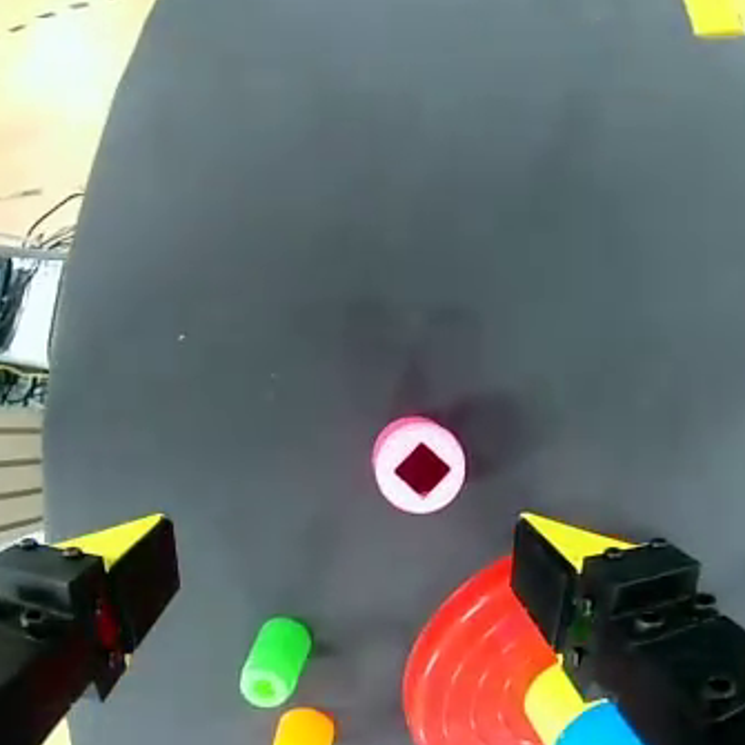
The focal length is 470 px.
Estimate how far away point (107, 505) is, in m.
0.233
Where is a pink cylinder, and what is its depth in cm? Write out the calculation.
Pixel: (419, 461)
Edge pixels: (383, 430), (452, 499)
Apparent span = sqrt((452 - 383)^2 + (499 - 430)^2) = 98 px
Actual span: about 3.9 cm
Depth = focal length * actual span / apparent span = 470 * 3.9 / 98 = 18.7 cm
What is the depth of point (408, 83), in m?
0.257
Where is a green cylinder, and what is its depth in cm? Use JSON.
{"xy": [281, 650], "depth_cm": 18.8}
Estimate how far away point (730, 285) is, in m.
0.230
